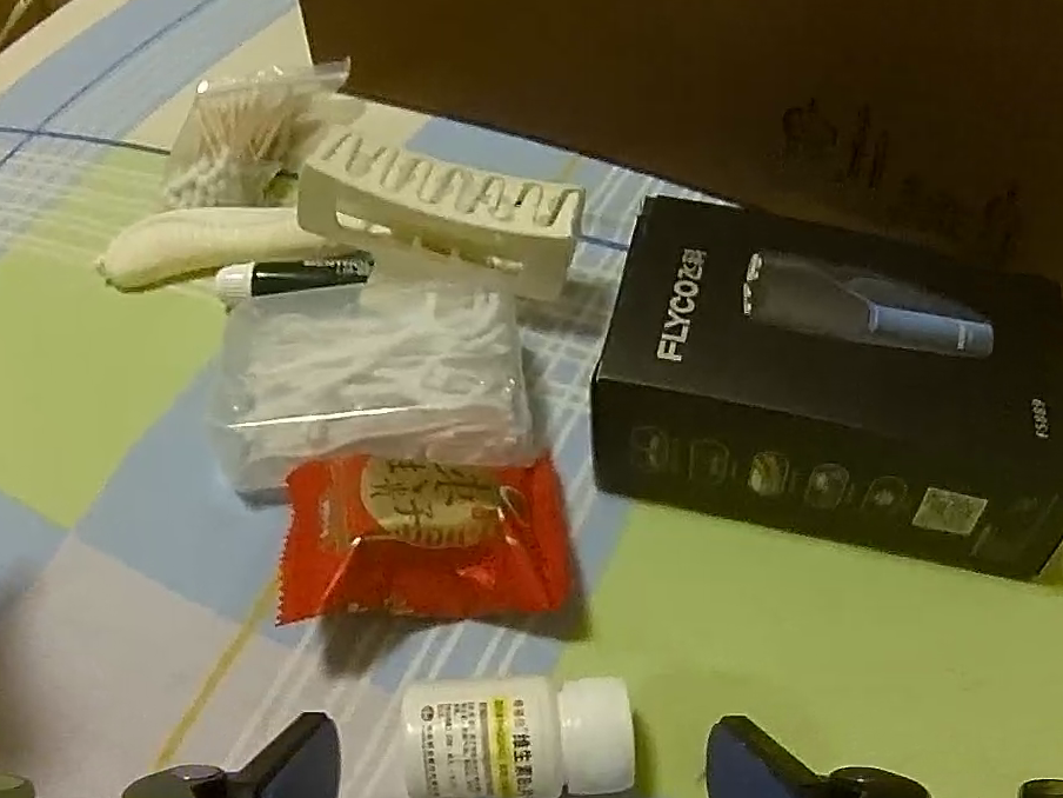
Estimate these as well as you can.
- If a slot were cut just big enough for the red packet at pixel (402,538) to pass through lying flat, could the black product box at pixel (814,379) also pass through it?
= no
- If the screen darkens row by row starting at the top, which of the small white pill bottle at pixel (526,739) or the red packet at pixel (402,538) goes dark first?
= the red packet
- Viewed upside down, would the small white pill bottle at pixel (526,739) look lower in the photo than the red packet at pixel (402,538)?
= no
